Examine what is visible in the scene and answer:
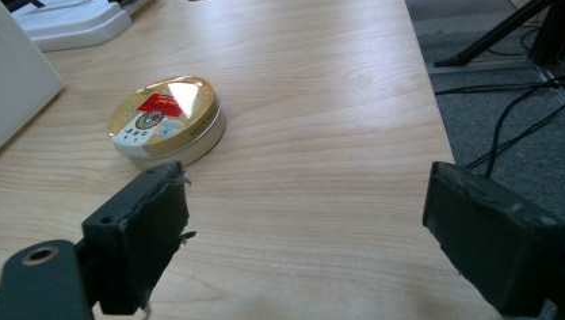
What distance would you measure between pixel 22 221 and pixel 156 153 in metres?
0.095

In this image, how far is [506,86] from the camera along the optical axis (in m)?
1.100

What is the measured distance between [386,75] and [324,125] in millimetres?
63

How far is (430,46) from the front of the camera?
1.377 meters

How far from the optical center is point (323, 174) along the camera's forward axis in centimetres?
15.4

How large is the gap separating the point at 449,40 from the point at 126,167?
1588 millimetres

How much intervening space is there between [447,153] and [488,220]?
0.089 meters

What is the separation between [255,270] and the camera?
0.414ft

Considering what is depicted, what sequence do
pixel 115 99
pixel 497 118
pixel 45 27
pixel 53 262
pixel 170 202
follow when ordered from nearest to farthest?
pixel 53 262 < pixel 170 202 < pixel 115 99 < pixel 45 27 < pixel 497 118

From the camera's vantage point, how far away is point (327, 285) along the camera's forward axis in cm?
11.6

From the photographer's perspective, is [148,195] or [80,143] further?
[80,143]

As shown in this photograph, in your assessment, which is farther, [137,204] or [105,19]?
[105,19]

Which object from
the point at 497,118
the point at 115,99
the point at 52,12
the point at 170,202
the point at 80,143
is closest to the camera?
the point at 170,202

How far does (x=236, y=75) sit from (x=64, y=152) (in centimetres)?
14.1

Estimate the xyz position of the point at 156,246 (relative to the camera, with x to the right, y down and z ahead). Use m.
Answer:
(-0.032, 0.022, 0.074)

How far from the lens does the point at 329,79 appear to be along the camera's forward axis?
211 millimetres

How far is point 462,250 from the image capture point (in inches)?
3.01

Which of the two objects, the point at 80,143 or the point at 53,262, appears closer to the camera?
the point at 53,262

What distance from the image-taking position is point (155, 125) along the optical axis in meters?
0.172

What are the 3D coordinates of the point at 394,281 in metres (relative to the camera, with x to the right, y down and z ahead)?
(0.043, 0.046, 0.112)

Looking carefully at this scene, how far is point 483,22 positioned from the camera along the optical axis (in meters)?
1.427

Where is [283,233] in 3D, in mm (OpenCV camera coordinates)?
(1, 34, 135)

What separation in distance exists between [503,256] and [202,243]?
0.117 meters
